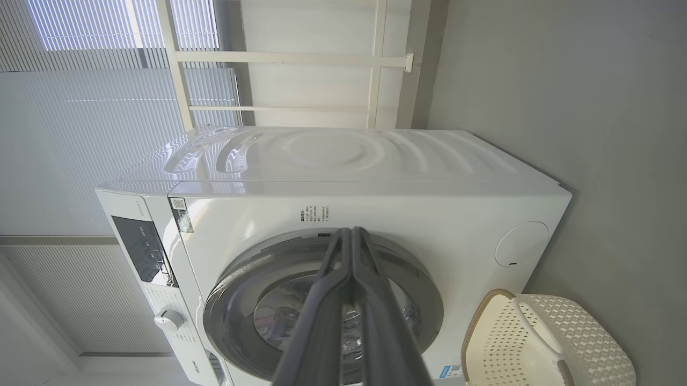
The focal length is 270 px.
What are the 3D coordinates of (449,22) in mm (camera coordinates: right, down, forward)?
(355, -571, 860)

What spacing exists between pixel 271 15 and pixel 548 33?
2.946 feet

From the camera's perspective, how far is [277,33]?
994 mm

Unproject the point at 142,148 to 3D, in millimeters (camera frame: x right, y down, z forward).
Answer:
(-957, -211, 1226)

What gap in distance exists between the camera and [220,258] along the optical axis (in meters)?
0.41

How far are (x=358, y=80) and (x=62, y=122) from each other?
4.512ft

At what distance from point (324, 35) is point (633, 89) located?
37.27 inches

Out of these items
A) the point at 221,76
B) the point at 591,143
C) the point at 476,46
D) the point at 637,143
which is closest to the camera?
the point at 637,143

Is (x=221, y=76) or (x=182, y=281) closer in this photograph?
(x=182, y=281)

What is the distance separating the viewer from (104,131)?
117.9 centimetres

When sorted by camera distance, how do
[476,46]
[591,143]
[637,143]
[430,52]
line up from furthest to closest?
[430,52]
[476,46]
[591,143]
[637,143]

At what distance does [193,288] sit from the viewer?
0.44 meters

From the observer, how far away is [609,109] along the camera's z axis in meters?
0.36

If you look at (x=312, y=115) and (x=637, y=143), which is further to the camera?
(x=312, y=115)

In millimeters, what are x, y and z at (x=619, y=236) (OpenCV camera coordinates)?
(376, 59, 341)

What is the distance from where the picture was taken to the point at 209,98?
1098mm

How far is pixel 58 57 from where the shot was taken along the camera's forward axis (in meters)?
1.03

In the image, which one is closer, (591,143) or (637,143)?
(637,143)

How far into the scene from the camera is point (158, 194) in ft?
1.20

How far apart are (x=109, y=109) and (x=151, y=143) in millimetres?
219

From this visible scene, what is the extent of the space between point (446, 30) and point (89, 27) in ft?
4.56

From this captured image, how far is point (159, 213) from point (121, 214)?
0.06 m

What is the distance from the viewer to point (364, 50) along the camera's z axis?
1.04m
